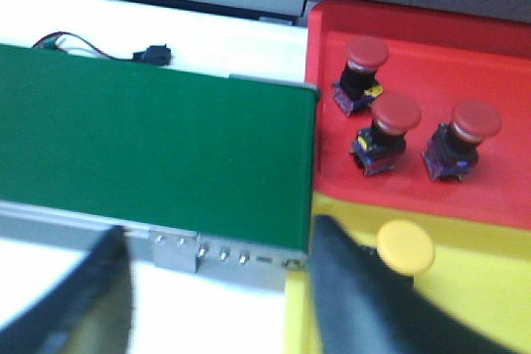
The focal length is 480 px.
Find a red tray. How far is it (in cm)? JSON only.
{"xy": [449, 58], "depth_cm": 53.3}
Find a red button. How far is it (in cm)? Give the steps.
Pixel: (397, 114)
Edge pixels: (381, 94), (409, 128)
Size in pixels = √((409 − 381)² + (128 − 94)²) = 44 px
Physical size ≈ 3.6 cm
Distance = focal length × physical size / size in pixels = 480 × 3.6 / 44 = 39.3 cm
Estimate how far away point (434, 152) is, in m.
0.427
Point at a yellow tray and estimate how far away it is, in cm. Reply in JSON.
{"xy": [477, 279], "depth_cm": 38.4}
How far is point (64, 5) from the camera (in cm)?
56.3
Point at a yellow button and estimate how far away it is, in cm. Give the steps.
Pixel: (404, 244)
Edge pixels: (377, 247), (433, 247)
Size in pixels = 433 − 377 = 56 px
Physical size ≈ 3.6 cm
Distance = focal length × physical size / size in pixels = 480 × 3.6 / 56 = 30.9 cm
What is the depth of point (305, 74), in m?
0.473
